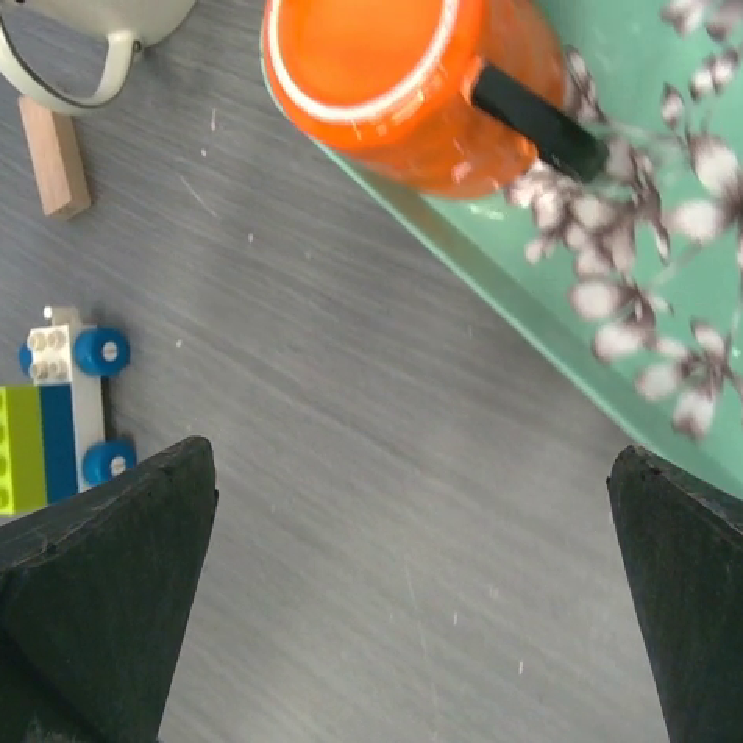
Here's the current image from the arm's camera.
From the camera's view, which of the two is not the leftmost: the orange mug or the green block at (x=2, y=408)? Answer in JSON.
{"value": "the orange mug"}
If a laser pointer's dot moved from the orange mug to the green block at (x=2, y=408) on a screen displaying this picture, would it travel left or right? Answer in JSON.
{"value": "left"}
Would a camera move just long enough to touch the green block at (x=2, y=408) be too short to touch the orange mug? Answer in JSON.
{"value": "no"}
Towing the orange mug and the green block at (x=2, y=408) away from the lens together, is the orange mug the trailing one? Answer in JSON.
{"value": "yes"}
